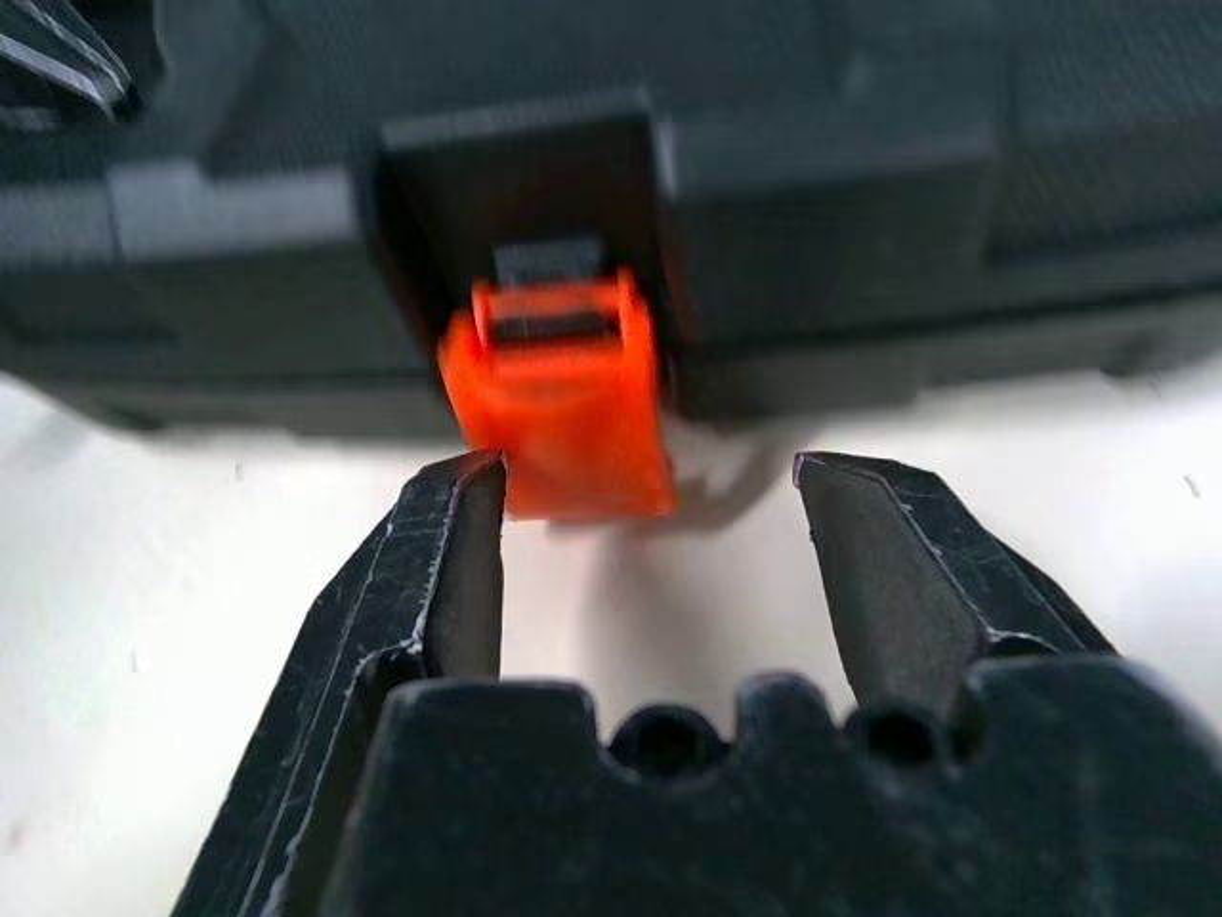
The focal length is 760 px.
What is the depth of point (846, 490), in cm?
9.5
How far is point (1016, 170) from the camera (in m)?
0.08
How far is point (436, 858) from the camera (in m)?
0.05
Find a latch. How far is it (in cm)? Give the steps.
Location: (566, 411)
Endpoints: (456, 417), (656, 388)
Size in pixels = sqrt((656 - 456)^2 + (417 - 388)^2) = 202 px
Real size: about 3.0 cm
Distance from the camera = focal length * real size / size in pixels = 760 * 3.0 / 202 = 11.3 cm
